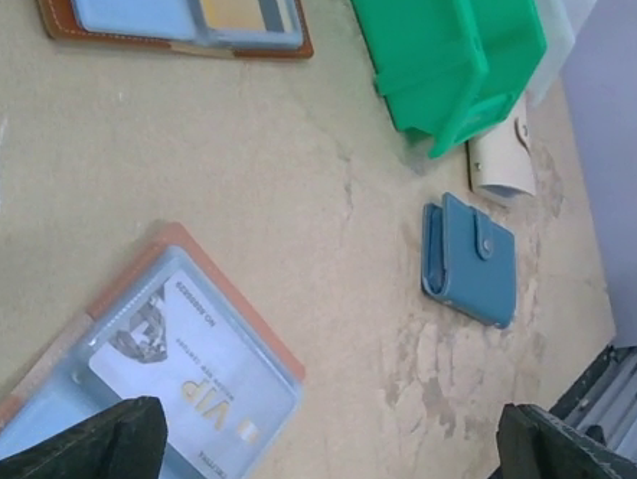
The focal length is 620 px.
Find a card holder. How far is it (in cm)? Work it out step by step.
Location: (469, 279)
Edges: (468, 207), (468, 315)
Apparent span = 315 - 207 = 108 px
True span ≈ 8.1 cm
Distance = focal length * true span / apparent span = 620 * 8.1 / 108 = 46.5 cm
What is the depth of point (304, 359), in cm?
34.1
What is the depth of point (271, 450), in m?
0.314
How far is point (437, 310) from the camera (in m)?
0.449
